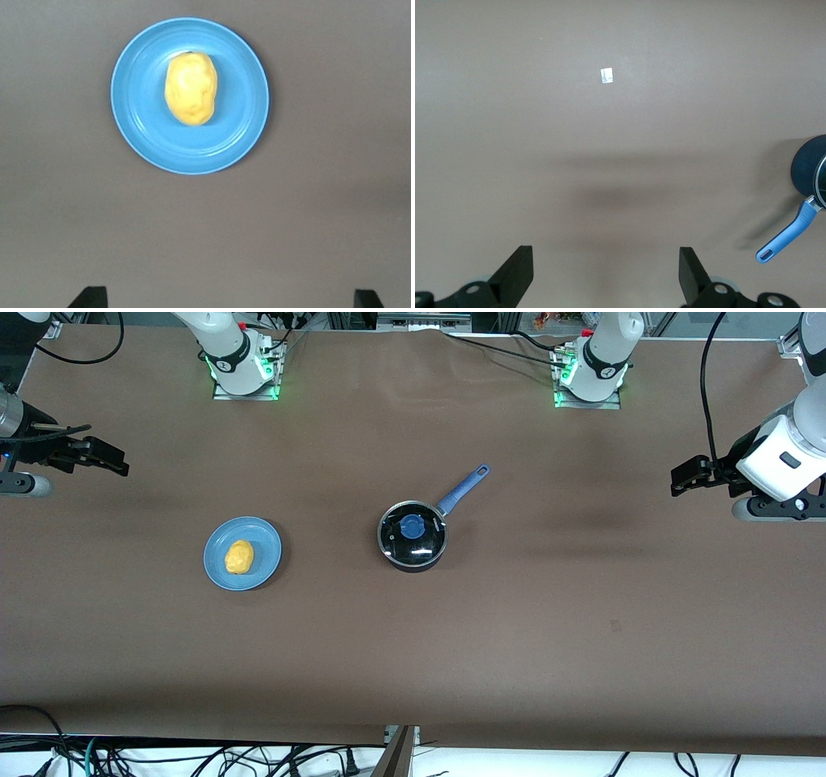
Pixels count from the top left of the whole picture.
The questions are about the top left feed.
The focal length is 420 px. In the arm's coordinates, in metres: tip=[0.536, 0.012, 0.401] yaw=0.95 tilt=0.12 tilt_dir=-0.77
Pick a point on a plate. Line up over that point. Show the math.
Plate: at (238, 111)
Spot straight below the gripper: (255, 122)
Offset right in the picture ≈ -0.023 m
Offset up in the picture ≈ 0.013 m
Picture right, in the arm's axes = (cos(yaw), sin(yaw)) = (cos(0.95), sin(0.95)) = (0.582, 0.813)
Picture up, in the arm's axes = (-sin(yaw), cos(yaw)) = (-0.813, 0.582)
Move = offset right × picture right + offset up × picture up = -0.023 × (0.582, 0.813) + 0.013 × (-0.813, 0.582) = (-0.024, -0.011) m
Target = tip + move = (0.536, 0.012) + (-0.024, -0.011) = (0.512, 0.001) m
Length of the move = √((-0.024)² + (-0.011)²) = 0.026 m
Lined up already (within 0.02 m)? 0.026 ≥ 0.02, so no
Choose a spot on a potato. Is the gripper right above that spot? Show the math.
Potato: at (192, 89)
Spot straight below the gripper: (255, 122)
Offset right in the picture ≈ -0.073 m
Offset up in the picture ≈ 0.047 m
Picture right, in the arm's axes = (cos(yaw), sin(yaw)) = (cos(0.95), sin(0.95)) = (0.582, 0.813)
Picture up, in the arm's axes = (-sin(yaw), cos(yaw)) = (-0.813, 0.582)
Move = offset right × picture right + offset up × picture up = -0.073 × (0.582, 0.813) + 0.047 × (-0.813, 0.582) = (-0.081, -0.032) m
Target = tip + move = (0.536, 0.012) + (-0.081, -0.032) = (0.455, -0.020) m
Length of the move = √((-0.081)² + (-0.032)²) = 0.087 m
Lined up (within 0.02 m)? 0.087 ≥ 0.02, so no
